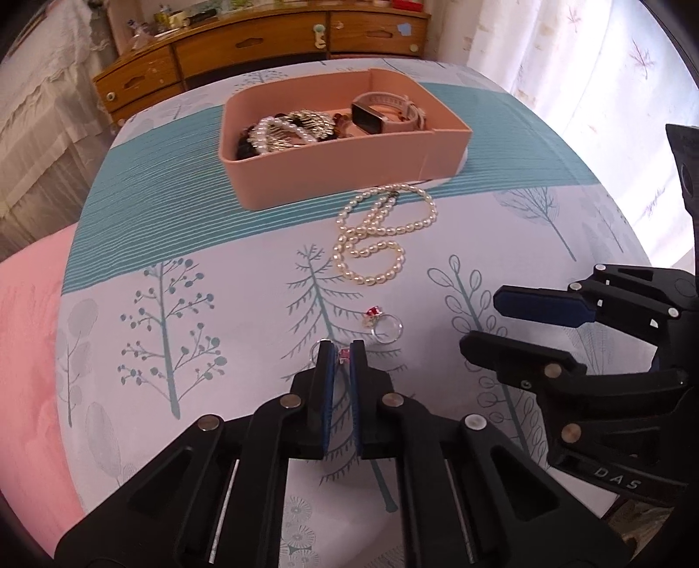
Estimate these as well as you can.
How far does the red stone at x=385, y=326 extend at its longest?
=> about 0.023 m
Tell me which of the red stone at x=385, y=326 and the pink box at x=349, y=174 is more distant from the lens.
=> the pink box
